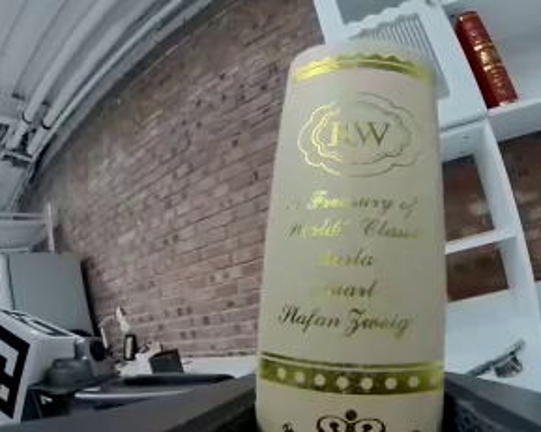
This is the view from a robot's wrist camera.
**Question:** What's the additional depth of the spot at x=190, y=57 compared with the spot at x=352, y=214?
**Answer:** 4.6 ft

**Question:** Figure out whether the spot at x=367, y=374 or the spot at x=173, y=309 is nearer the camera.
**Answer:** the spot at x=367, y=374

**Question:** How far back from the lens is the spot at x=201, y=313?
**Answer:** 4.4 ft

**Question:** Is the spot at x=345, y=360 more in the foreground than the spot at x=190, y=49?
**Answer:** yes

